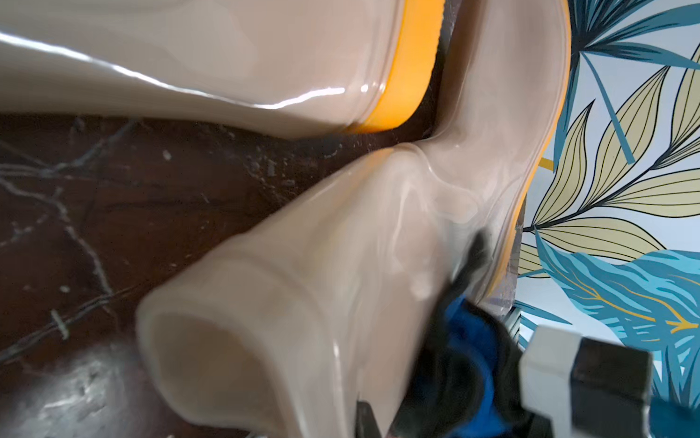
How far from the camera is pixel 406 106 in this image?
0.132 m

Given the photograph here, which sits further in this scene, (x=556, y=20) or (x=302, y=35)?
(x=556, y=20)

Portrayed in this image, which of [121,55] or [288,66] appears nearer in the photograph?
[121,55]

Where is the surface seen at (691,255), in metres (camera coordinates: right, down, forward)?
(0.537, 0.055, 0.497)

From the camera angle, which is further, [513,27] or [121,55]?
[513,27]

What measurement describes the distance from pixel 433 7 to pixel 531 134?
0.465 feet

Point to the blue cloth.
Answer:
[470,331]

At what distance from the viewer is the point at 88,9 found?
0.063m

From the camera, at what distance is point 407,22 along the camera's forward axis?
11.3 cm

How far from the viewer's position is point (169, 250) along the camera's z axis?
114mm

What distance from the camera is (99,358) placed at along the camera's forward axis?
10.0cm

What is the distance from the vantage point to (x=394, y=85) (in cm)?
12.0

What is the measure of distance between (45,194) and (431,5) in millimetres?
138

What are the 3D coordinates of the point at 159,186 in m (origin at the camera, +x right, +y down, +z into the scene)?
(-0.067, -0.010, 0.110)

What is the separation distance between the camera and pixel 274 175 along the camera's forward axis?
148 mm

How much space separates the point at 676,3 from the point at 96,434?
0.769 metres

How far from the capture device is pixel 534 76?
0.711 ft

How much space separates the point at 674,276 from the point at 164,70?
28.66 inches
